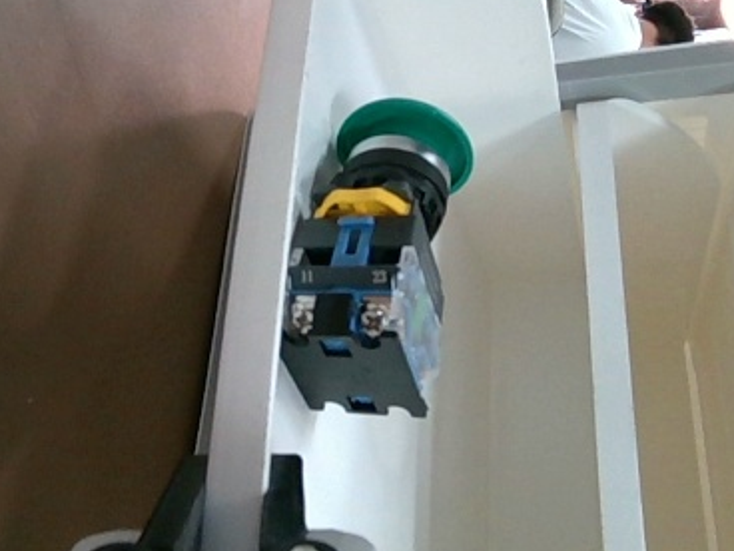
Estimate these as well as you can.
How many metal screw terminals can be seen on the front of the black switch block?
Two screw terminals

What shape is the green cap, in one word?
Round

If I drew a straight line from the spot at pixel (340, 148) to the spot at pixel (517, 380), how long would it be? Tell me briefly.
About 15.0 centimeters.

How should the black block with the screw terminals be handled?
Hold it by its plastic sides and avoid touching the metal screws in case it is wired to power.

